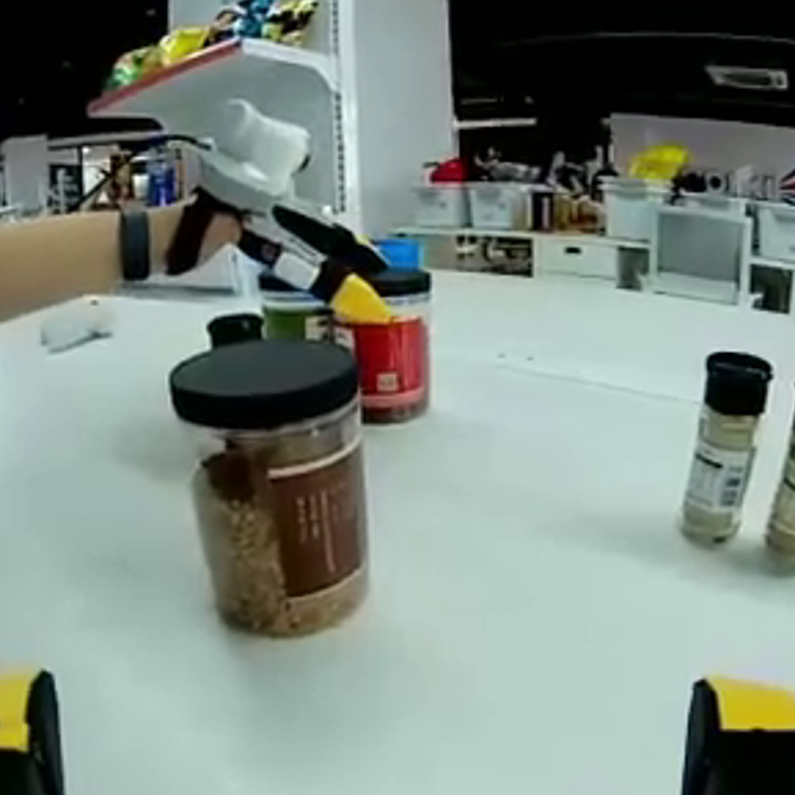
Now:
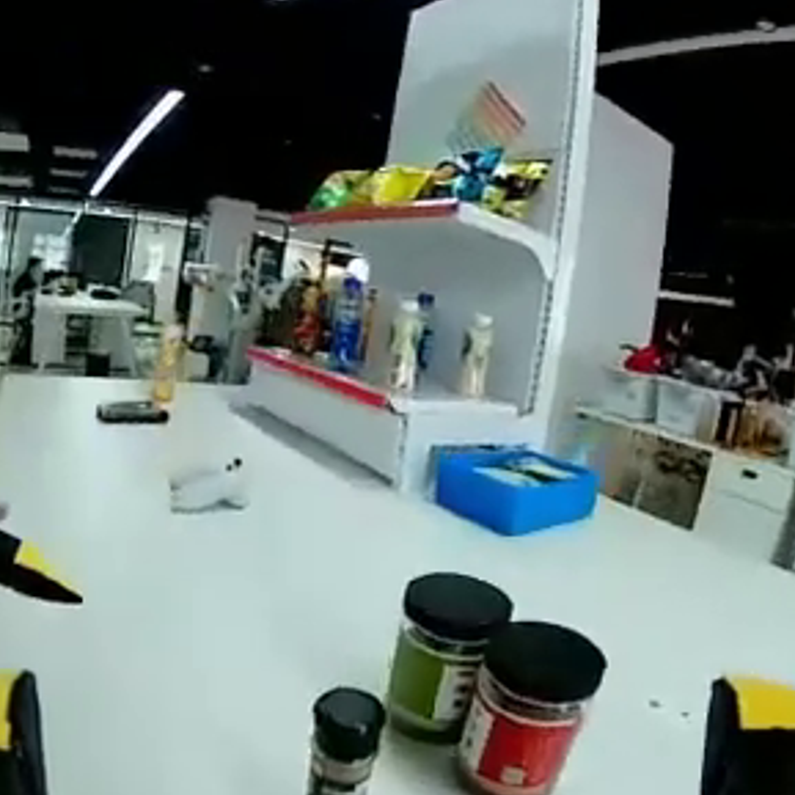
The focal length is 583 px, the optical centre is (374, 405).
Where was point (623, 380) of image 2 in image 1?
[432, 194]
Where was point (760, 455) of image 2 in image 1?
[579, 232]
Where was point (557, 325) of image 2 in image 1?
[350, 130]
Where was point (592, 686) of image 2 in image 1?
[422, 279]
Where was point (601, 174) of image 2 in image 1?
[374, 9]
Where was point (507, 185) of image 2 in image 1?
[283, 20]
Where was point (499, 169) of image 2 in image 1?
[273, 8]
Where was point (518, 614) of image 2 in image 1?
hidden
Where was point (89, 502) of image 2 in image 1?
out of view
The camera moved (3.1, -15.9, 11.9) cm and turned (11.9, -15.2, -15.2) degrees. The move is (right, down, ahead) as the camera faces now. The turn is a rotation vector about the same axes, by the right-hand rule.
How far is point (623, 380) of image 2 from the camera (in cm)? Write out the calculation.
Match in image 1: (432, 194)
Lens distortion: too large to triangulate
Estimated depth ≈ 266.6 cm
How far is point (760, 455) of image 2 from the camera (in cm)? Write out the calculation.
Match in image 1: (579, 232)
Lens distortion: too large to triangulate
Estimated depth ≈ 206.0 cm
